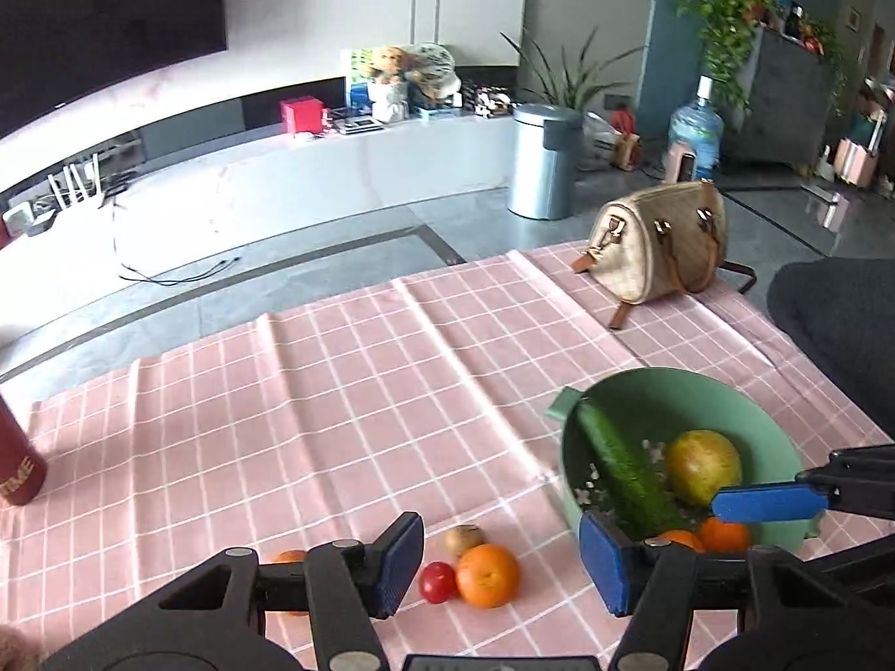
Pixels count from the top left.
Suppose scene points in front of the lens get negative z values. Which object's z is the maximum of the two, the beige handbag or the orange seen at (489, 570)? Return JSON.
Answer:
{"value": "the orange"}
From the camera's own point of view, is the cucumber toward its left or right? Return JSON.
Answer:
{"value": "right"}
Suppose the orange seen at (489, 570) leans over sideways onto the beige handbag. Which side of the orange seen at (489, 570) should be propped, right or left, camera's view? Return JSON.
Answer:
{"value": "right"}
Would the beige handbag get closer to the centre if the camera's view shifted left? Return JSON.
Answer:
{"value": "no"}
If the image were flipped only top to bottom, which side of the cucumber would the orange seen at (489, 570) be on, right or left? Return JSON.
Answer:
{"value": "left"}
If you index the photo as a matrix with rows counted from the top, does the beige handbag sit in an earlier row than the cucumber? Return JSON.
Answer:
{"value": "yes"}
